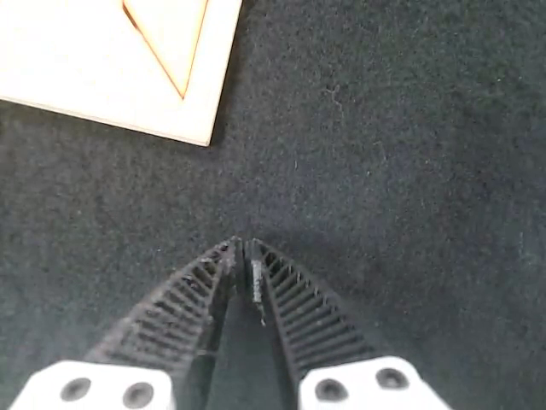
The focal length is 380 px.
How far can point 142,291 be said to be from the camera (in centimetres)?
14.4

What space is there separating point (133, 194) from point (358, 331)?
0.096 m

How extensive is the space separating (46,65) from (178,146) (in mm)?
53

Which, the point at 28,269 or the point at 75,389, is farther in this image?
the point at 28,269

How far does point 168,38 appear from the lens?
141 millimetres

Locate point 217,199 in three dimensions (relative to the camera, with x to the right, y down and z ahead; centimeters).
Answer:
(-2.4, -0.2, 14.6)

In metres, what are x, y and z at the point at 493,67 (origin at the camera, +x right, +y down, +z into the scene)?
(0.085, -0.055, 0.155)

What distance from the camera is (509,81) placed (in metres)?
0.155

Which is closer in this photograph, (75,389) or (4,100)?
(75,389)

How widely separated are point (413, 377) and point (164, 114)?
0.383 feet

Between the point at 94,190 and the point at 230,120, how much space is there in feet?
0.184

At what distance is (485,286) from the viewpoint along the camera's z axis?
15.4cm

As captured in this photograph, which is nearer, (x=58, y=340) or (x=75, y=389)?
(x=75, y=389)

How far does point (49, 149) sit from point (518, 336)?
19.4 centimetres

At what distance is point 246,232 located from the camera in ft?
0.483

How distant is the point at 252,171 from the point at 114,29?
7.0 cm

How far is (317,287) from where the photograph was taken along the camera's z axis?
106 mm

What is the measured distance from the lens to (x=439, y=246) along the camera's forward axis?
0.153 m

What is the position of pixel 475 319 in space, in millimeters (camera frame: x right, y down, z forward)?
(77, 45, 154)

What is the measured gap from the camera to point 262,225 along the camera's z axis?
0.147 metres

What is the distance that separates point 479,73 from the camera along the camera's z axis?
0.506 ft
